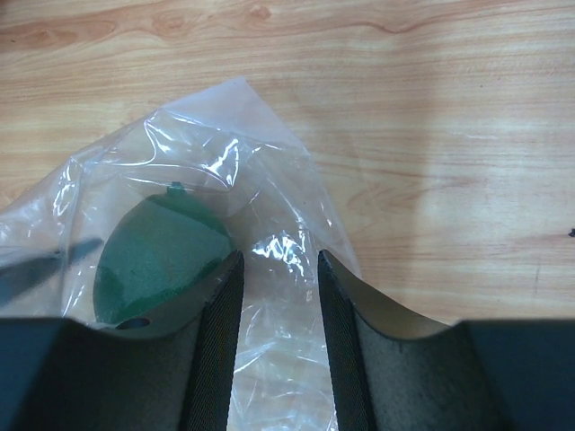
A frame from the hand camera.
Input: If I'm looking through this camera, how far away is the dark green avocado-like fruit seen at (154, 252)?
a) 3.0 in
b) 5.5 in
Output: b
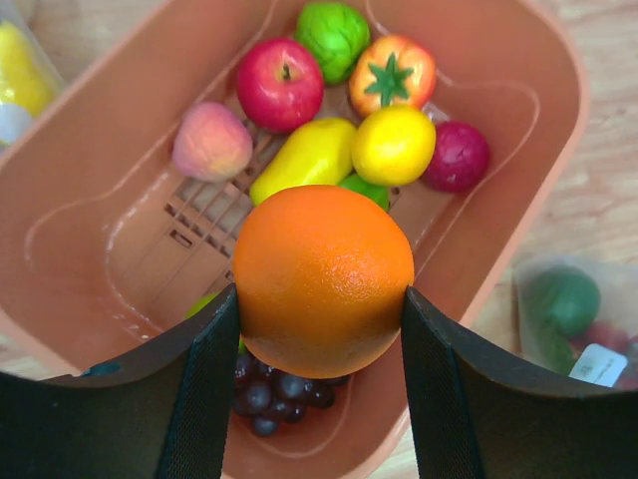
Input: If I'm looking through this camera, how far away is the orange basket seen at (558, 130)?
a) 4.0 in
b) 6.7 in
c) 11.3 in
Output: c
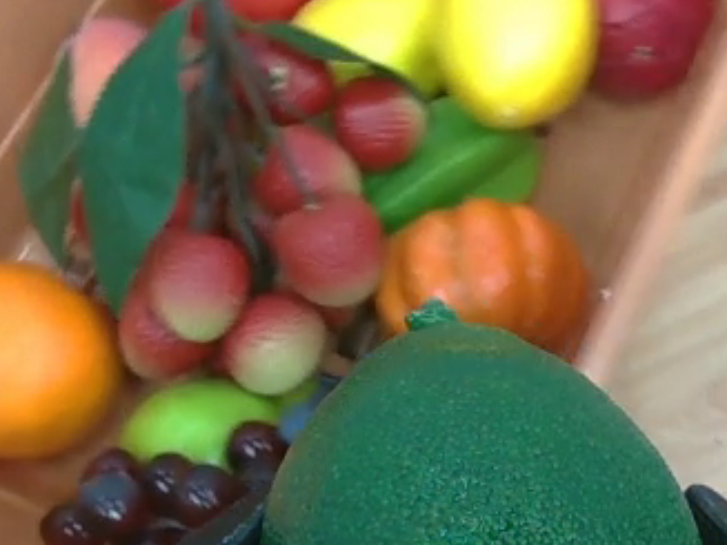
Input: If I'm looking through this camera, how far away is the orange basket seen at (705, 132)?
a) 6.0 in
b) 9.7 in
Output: b
